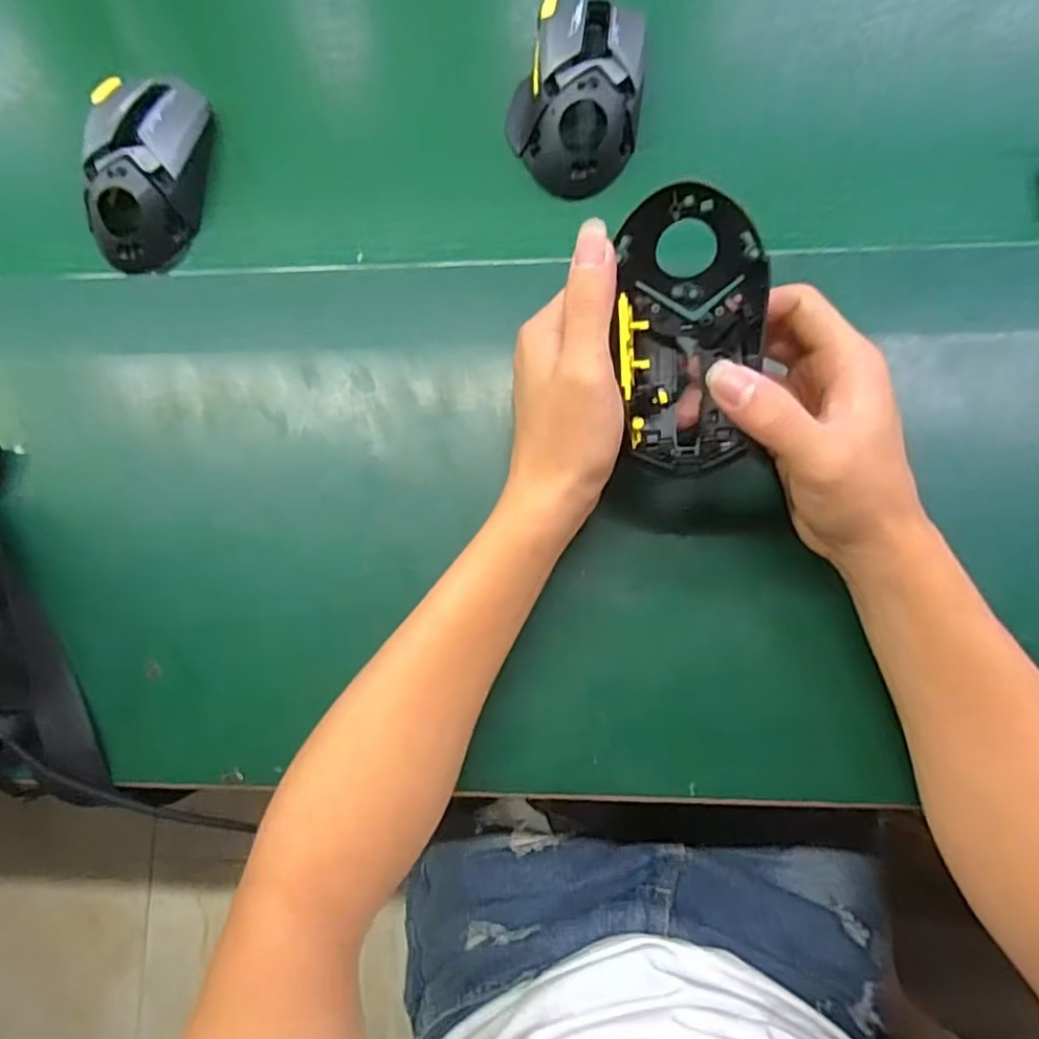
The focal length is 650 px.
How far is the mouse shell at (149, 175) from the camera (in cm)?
39.3
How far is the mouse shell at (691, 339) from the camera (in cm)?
29.3
